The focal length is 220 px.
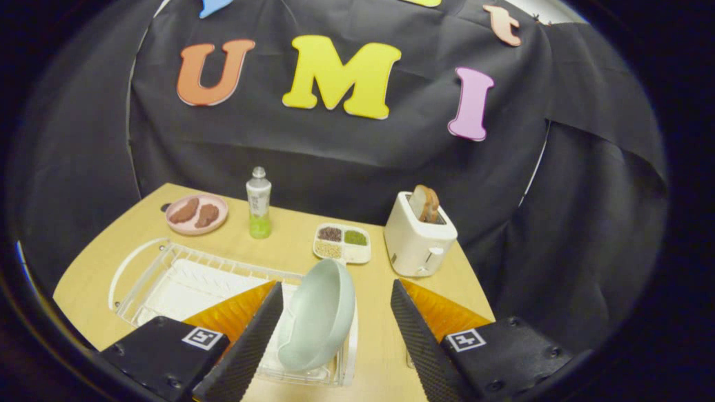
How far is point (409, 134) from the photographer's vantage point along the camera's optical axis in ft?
2.258

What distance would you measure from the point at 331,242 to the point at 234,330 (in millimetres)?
519

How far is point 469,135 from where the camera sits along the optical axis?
68.9 centimetres

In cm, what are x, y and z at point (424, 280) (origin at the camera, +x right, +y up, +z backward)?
(18.2, -24.1, -53.8)

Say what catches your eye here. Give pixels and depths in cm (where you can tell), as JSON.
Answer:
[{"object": "clear wire dish rack", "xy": [170, 282]}, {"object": "pale green plate", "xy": [316, 315]}, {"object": "white toaster", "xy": [418, 237], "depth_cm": 47.8}, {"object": "pink plate", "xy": [196, 213], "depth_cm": 54.6}]

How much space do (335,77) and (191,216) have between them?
656 mm

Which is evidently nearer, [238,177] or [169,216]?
[169,216]

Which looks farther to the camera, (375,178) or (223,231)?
(375,178)

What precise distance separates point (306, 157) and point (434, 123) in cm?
45.0

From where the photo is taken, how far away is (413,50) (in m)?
0.544

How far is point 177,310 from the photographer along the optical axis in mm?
264

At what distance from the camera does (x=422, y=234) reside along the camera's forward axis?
1.560 ft

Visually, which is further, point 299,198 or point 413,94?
point 299,198

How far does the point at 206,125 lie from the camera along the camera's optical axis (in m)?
0.608

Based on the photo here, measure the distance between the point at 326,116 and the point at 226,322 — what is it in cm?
68.0

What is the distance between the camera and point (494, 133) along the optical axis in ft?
2.260

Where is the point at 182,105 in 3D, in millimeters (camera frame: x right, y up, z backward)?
(-637, 409, -547)

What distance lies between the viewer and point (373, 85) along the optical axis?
1.985ft
